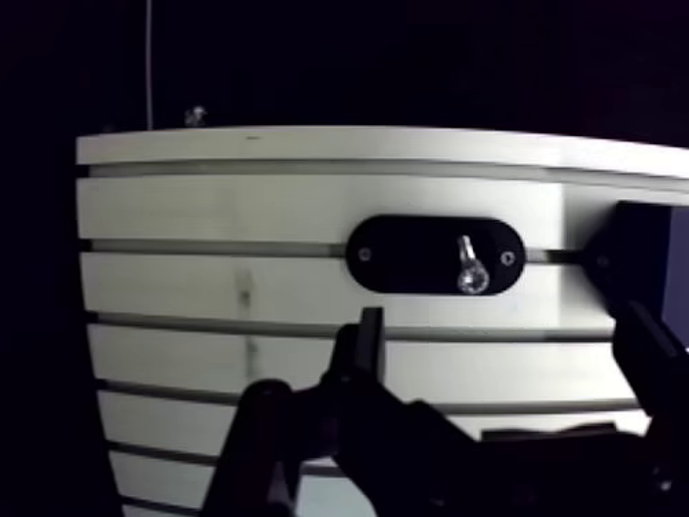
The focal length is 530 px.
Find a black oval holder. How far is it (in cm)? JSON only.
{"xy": [402, 246], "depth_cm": 30.0}
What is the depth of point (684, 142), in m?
0.308
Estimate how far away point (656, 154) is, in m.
0.305
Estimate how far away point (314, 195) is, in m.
0.307
